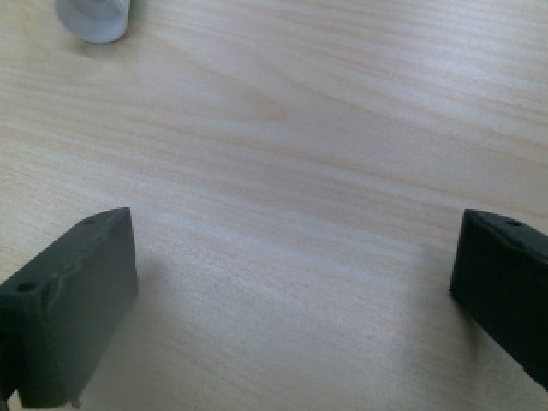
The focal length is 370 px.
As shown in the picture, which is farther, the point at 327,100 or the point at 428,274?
the point at 327,100

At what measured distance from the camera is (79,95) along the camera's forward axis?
0.135 m

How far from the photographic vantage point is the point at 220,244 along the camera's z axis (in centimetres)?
11.1

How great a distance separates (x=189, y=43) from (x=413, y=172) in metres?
0.101

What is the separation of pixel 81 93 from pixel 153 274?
0.078m

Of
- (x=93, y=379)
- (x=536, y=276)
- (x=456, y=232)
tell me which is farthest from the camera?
(x=456, y=232)

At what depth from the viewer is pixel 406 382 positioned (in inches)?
3.76

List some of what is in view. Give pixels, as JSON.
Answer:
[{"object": "glue stick", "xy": [95, 16]}]

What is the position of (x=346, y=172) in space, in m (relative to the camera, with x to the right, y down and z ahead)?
(0.024, -0.011, 0.124)

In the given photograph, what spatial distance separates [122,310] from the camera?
0.295 feet

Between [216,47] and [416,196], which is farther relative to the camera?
[216,47]

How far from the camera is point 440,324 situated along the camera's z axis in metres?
0.103

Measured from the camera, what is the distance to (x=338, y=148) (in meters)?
0.129

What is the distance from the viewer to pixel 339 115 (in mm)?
135

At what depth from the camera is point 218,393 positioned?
0.304ft

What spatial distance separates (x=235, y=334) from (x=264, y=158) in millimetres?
57

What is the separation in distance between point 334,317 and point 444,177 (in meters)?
0.061

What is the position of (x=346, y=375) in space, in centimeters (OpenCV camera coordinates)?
(1.9, 4.4, 9.6)
